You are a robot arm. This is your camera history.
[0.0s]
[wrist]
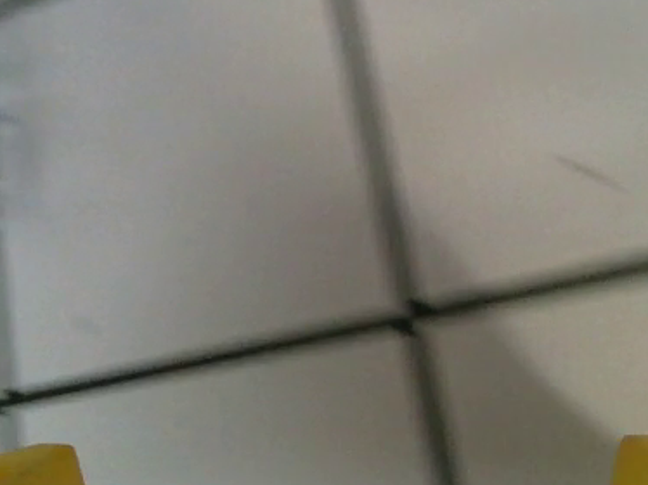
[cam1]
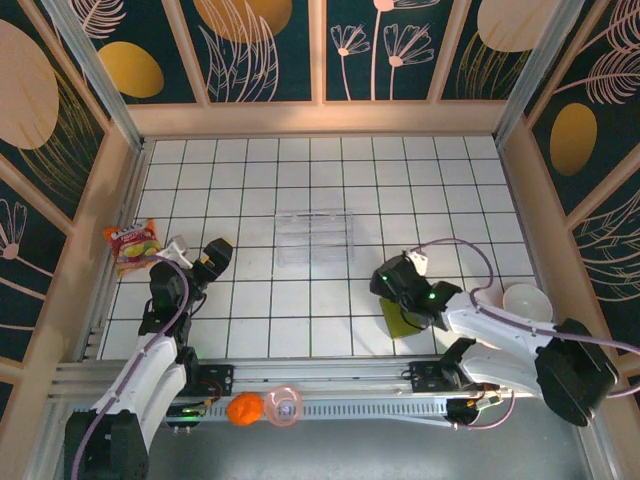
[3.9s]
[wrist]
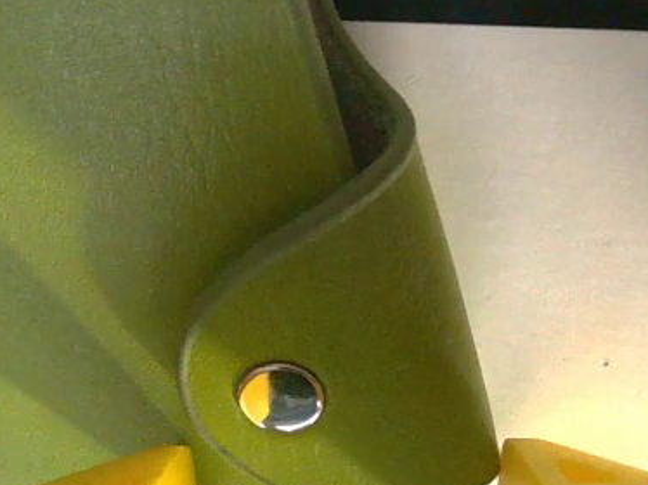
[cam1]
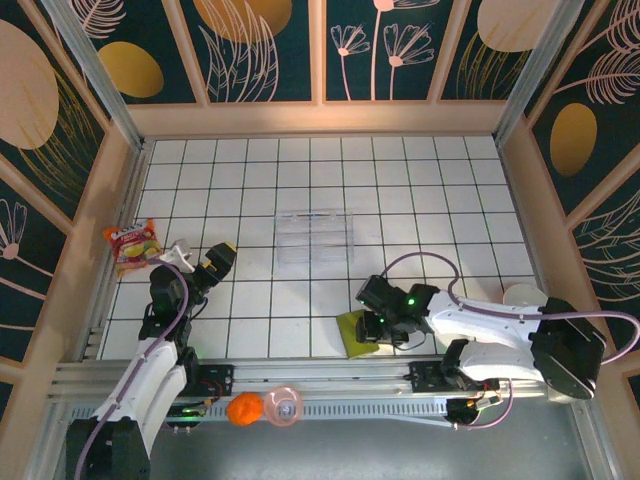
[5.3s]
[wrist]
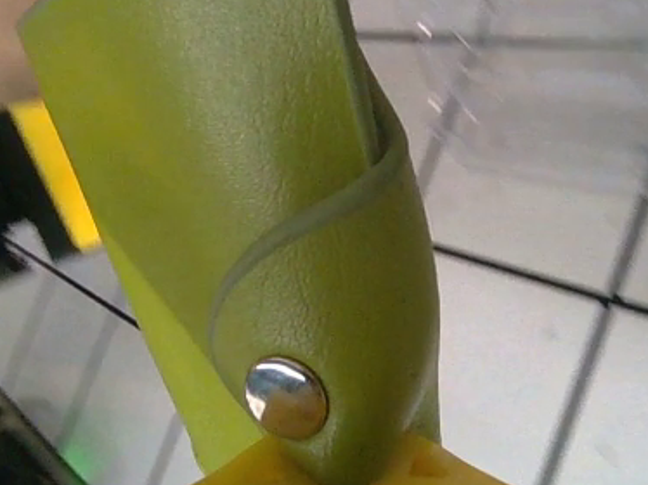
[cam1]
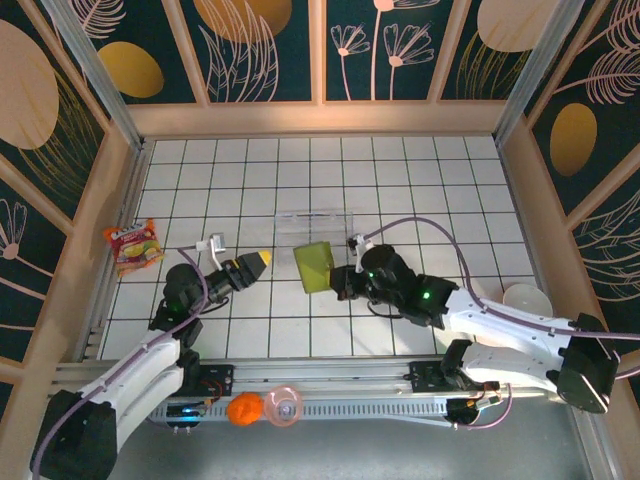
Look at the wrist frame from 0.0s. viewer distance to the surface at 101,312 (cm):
16
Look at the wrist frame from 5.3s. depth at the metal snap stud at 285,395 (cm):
8
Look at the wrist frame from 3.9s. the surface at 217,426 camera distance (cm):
8
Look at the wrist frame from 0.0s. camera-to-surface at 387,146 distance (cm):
14
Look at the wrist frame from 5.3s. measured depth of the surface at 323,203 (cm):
7
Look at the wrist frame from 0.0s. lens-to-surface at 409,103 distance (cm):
14
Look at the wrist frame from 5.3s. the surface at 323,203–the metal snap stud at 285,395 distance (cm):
2
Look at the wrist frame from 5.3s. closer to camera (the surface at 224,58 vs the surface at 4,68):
surface at 224,58
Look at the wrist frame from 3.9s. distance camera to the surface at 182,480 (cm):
9
